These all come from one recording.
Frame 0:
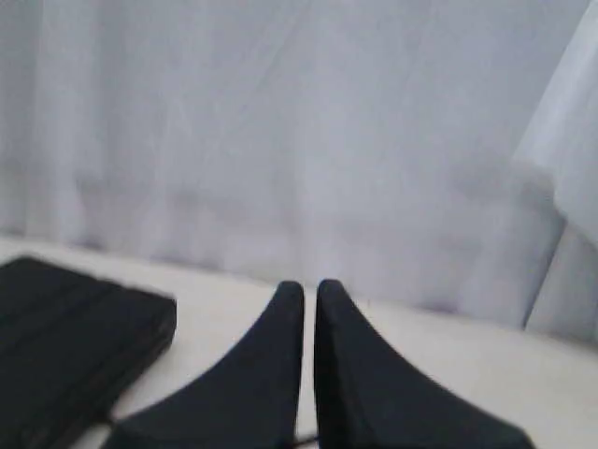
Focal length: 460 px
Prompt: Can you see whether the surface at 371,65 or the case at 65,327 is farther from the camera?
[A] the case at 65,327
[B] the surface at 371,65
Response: [B]

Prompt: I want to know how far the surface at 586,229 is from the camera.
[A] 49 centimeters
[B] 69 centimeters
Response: [B]

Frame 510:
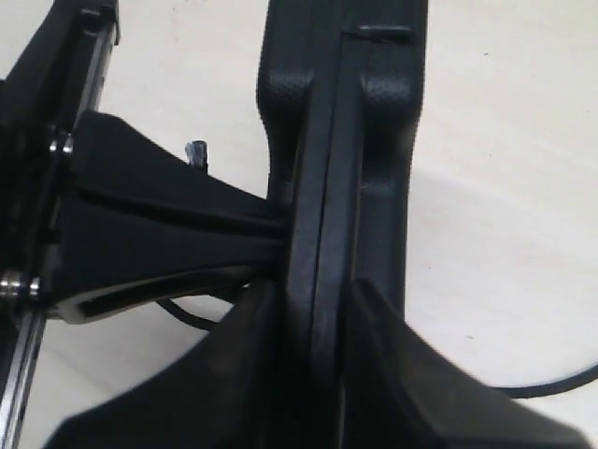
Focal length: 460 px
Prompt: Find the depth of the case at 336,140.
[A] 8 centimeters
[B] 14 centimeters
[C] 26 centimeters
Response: [B]

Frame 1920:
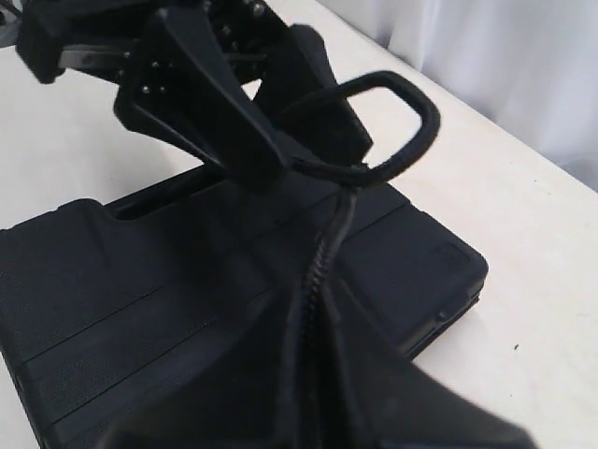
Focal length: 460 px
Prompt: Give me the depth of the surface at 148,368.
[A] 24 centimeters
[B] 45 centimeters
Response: [A]

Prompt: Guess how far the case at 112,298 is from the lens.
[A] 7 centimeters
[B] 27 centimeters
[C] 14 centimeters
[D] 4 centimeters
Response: [B]

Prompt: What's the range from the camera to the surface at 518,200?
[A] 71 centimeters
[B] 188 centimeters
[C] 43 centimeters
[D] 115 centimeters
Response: [C]

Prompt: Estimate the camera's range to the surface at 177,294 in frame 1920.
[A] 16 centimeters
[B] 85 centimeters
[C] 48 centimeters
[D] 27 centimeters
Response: [D]

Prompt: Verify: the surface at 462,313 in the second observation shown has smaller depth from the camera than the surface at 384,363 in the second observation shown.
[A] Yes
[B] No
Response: [B]

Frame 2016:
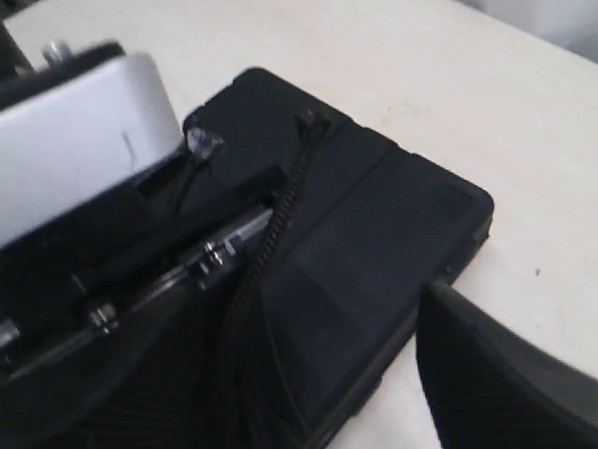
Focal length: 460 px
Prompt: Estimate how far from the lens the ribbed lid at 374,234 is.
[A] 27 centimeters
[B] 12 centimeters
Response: [A]

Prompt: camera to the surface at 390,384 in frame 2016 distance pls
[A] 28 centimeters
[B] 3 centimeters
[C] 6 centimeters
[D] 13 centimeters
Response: [A]

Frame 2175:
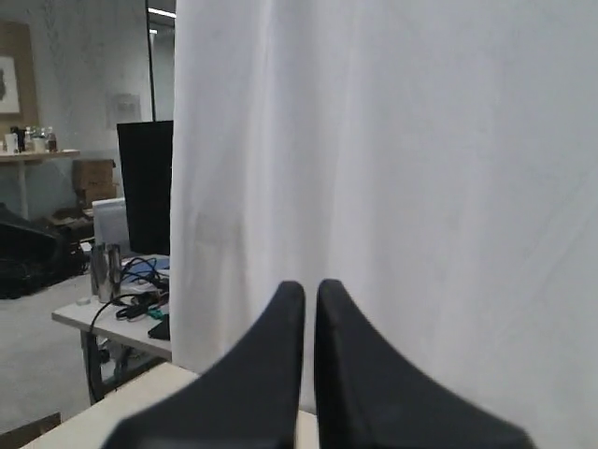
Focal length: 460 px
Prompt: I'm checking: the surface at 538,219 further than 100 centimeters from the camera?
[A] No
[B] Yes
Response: [A]

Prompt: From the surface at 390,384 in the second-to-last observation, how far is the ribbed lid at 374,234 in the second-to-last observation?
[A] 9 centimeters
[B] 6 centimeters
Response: [A]

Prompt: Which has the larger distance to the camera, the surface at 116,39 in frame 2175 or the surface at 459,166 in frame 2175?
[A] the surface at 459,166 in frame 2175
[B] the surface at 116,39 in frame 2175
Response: [B]

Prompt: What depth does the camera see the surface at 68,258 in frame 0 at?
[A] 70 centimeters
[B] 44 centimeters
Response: [A]

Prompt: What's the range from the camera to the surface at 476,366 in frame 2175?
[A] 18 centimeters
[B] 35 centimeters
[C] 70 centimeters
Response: [C]

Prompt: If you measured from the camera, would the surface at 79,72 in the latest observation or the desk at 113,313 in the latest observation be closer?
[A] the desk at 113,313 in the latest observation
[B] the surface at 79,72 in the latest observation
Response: [A]

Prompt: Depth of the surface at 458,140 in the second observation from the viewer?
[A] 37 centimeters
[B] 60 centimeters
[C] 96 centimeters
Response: [A]

